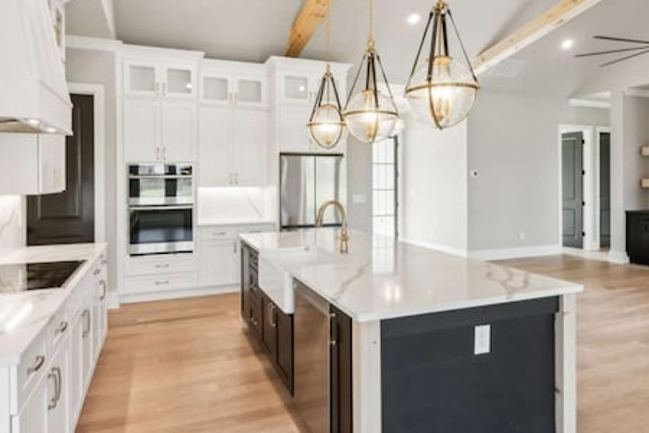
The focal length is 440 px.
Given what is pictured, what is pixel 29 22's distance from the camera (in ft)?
7.65

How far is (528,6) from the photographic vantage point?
238 inches

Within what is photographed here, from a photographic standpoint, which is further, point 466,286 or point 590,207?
point 590,207

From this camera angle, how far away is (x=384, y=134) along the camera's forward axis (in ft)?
10.8

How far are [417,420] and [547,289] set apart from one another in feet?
2.84

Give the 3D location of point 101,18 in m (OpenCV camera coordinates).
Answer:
(-2.24, -2.02, 4.43)

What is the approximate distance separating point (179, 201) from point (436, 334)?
430 centimetres

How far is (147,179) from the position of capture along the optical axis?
5.36 m

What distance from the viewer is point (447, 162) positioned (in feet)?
26.8

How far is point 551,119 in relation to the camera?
26.5 ft

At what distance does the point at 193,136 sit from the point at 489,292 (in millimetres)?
4505

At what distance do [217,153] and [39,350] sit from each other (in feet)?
13.8

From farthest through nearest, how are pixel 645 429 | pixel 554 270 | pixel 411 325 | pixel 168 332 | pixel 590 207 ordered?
pixel 590 207
pixel 554 270
pixel 168 332
pixel 645 429
pixel 411 325

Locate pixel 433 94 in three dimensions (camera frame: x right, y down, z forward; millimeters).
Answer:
(577, -645, 2219)

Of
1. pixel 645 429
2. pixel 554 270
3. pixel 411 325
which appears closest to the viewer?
pixel 411 325

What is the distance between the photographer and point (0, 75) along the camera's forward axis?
222 cm

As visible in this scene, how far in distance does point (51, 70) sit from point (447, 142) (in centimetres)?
683

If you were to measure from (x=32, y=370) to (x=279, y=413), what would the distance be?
1.55 meters

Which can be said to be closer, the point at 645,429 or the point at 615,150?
the point at 645,429

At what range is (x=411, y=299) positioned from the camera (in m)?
1.94

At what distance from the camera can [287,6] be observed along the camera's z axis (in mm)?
5409

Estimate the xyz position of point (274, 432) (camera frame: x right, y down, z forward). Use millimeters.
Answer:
(-282, 1261, 2685)

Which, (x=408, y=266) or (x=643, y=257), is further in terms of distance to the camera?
(x=643, y=257)
